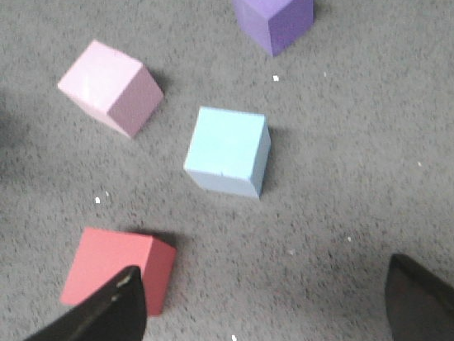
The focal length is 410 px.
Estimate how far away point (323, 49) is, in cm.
43.7
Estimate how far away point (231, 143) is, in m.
0.34
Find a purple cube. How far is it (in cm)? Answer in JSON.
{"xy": [274, 17], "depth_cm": 38.8}
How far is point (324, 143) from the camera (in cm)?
40.1
